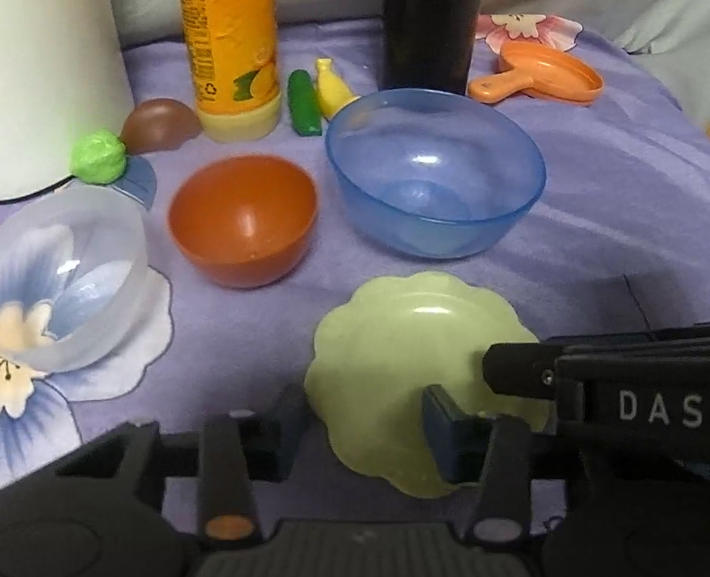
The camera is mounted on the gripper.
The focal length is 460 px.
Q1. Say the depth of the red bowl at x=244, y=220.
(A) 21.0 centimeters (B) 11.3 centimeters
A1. (A) 21.0 centimeters

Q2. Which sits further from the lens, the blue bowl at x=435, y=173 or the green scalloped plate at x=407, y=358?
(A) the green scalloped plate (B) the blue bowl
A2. (B) the blue bowl

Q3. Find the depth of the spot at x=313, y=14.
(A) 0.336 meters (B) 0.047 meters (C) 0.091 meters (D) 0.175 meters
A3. (A) 0.336 meters

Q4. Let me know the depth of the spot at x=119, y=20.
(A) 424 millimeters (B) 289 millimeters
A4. (B) 289 millimeters

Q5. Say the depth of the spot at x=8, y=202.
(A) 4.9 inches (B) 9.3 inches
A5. (B) 9.3 inches

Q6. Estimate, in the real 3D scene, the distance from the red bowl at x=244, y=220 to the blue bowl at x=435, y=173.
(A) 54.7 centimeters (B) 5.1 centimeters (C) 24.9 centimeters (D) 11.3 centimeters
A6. (D) 11.3 centimeters

